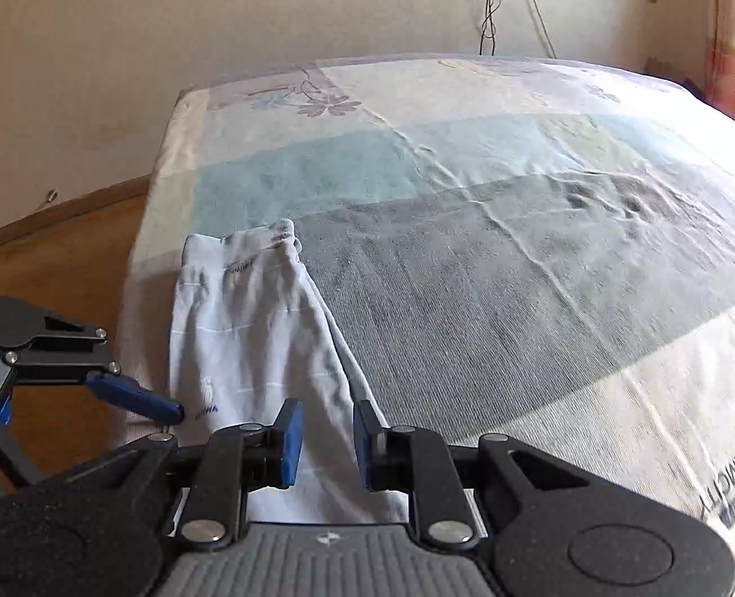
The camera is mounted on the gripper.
How far does point [407, 414] sit from point [646, 462]? (Unit: m) A rough figure will do. 0.15 m
For this image, determine the depth of point [312, 208]. (Unit: m) A rough figure will do. 0.38 m
Which is farther away in this picture, point [336, 361] or point [330, 28]? Point [330, 28]
What's nearer the camera in this picture, point [118, 479] or point [646, 462]? Point [118, 479]
Looking at this photo, would you say point [407, 414] is nearer to the camera than point [45, 213]? Return a boolean. True
Point [118, 479] is how far from point [312, 208]? (Unit: m) A rough figure will do. 0.34 m
Could you work out the distance between point [336, 361] and point [330, 28]? (Unit: m) A rough figure will do. 1.44 m
